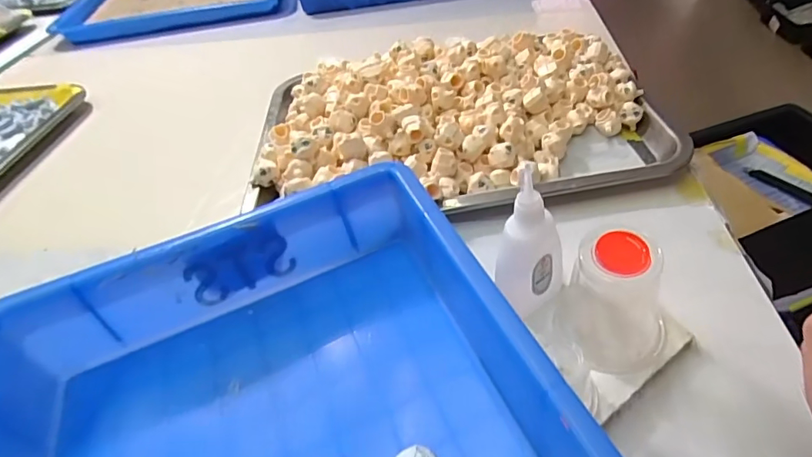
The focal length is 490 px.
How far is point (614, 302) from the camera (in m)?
0.232
